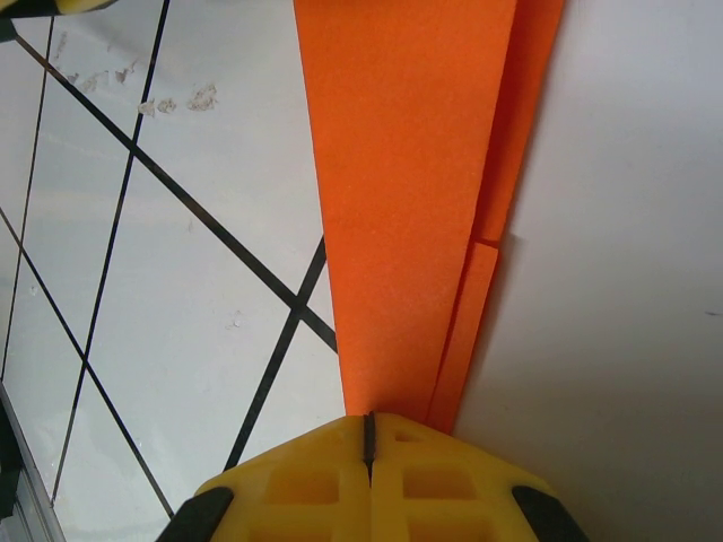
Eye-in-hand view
Distance to the paper plane seen at (394, 203) exceeds distance to the spot at (650, 221) by how much? Answer in centimeters. Tell me briefly.
Looks like 2.3 centimetres.
Say the depth of the spot at (694, 387). Answer in centimeters. Tell me briefly.
Maybe 6.2 centimetres.
What's the distance from my viewpoint to the spot at (602, 157)? Answer in centimeters. Tell me briefly.
The spot at (602, 157) sits about 6.7 centimetres away.
Determine the distance from the spot at (694, 387) to the spot at (545, 232). Answer in centimeters. Tell me briefly.
~3.0 centimetres
The spot at (568, 171) — depth? Answer in centimeters. Tell me briefly.
Depth: 7.0 centimetres.
Guess how far the spot at (545, 232) is from the lens. Answer in centimeters. Tell me briefly.
7.3 centimetres or so.
Is distance camera to the spot at (539, 239) smaller than 5.4 centimetres? Answer yes or no.
no
